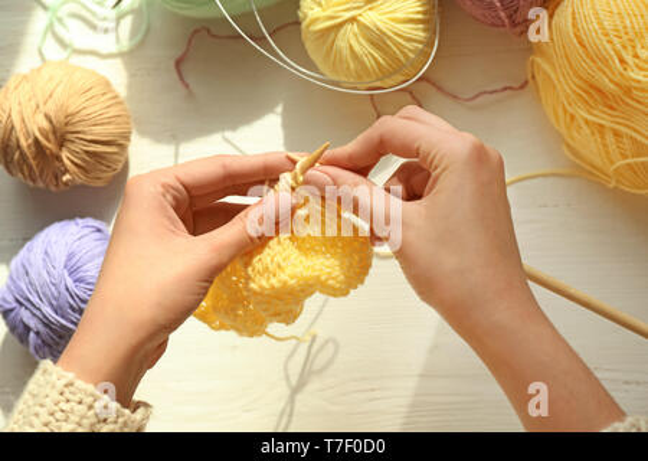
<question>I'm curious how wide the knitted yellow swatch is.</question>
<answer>105 millimeters</answer>
